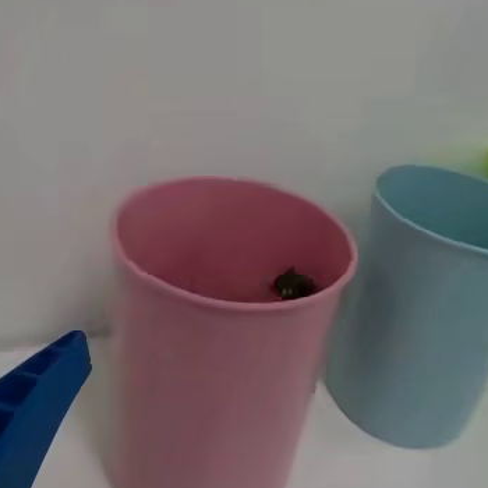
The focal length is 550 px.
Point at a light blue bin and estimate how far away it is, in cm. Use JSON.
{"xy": [439, 276], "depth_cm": 42.8}
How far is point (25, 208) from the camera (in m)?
0.478
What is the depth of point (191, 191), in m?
0.428
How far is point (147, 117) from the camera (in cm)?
48.8
